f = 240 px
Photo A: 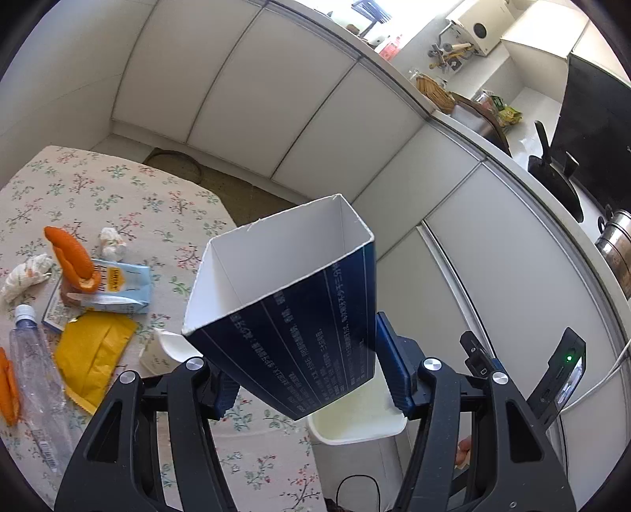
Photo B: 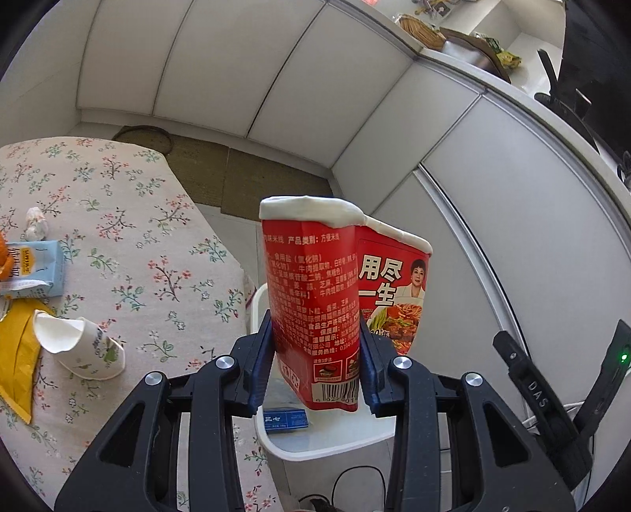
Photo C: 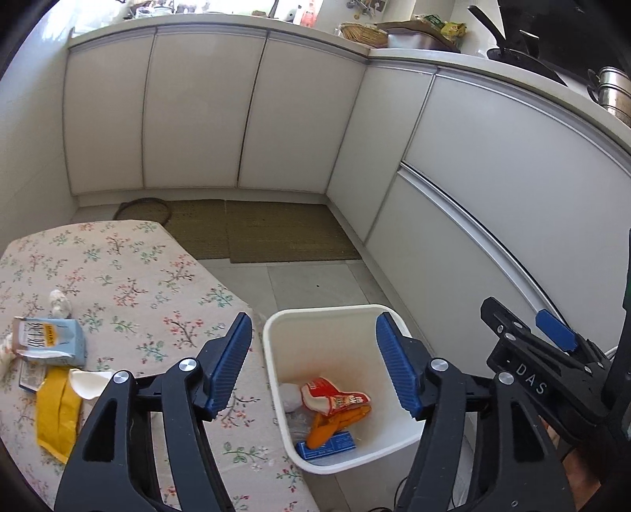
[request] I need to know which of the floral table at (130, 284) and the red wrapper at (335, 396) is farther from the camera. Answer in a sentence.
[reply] For the floral table at (130, 284) versus the red wrapper at (335, 396), the deeper object is the red wrapper.
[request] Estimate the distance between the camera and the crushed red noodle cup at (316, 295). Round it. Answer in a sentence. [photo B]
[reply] The estimated depth of the crushed red noodle cup at (316, 295) from the camera is 0.08 m.
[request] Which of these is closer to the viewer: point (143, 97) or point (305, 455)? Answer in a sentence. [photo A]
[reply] Weighing point (143, 97) against point (305, 455) for camera distance, the nearer is point (305, 455).
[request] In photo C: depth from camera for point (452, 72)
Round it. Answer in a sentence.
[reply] Along the camera's viewing axis, point (452, 72) is 0.41 m out.
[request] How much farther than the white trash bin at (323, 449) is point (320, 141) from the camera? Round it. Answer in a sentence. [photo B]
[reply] Seen from the camera, point (320, 141) lies further off than the white trash bin at (323, 449) by about 0.71 m.
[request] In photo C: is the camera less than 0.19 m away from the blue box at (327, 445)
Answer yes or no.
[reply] No
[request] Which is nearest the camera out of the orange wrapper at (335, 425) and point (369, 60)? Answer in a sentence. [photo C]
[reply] Of the orange wrapper at (335, 425) and point (369, 60), nearest the camera position is the orange wrapper at (335, 425).
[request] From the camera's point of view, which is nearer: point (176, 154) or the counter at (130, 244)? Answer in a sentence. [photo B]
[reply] Comparing point (176, 154) and the counter at (130, 244), the smaller distance from the camera belongs to the counter at (130, 244).
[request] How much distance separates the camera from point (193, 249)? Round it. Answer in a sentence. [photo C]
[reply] Looking through the camera, point (193, 249) is about 0.72 m away.
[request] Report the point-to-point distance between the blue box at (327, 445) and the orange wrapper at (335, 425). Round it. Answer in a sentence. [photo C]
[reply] The distance separating the blue box at (327, 445) and the orange wrapper at (335, 425) is roughly 0.04 m.
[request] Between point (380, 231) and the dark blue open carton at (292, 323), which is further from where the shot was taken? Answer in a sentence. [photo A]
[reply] As for the dark blue open carton at (292, 323) and point (380, 231), the farther away is point (380, 231).
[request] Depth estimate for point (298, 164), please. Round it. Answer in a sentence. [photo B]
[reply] The camera sees point (298, 164) at a depth of 1.01 m.
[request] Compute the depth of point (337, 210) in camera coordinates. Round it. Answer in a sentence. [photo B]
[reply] The z-distance from the camera to point (337, 210) is 0.08 m.
